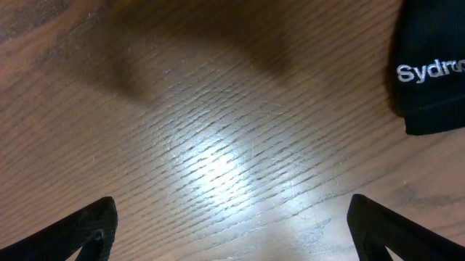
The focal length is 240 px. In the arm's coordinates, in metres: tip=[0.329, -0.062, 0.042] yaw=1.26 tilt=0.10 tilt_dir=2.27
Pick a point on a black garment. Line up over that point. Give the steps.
Black garment: pixel (429, 50)
Going straight down, the gripper lands at: (226, 156)
Offset right in the image ~ 0.101 m
Offset up in the image ~ 0.063 m
Image right, in the arm's axes = (cos(yaw), sin(yaw)) = (cos(1.26), sin(1.26)) = (0.306, 0.952)
Image up, in the arm's axes = (-sin(yaw), cos(yaw)) = (-0.952, 0.306)
Move = offset right * image right + offset up * image up = 0.101 * (0.306, 0.952) + 0.063 * (-0.952, 0.306) = (-0.029, 0.115) m
Target = tip + move = (0.329, -0.062) + (-0.029, 0.115) = (0.300, 0.053) m
Distance to move = sqrt((-0.029)**2 + 0.115**2) = 0.119 m
Lined up already (within 0.02 m)? 0.119 >= 0.02, so no
